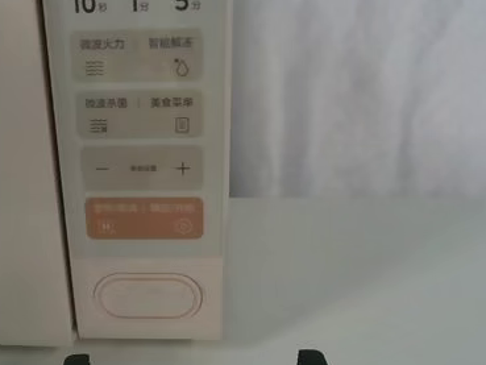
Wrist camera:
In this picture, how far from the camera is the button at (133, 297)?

approximately 27.7 centimetres

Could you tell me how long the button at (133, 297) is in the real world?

approximately 5.6 centimetres

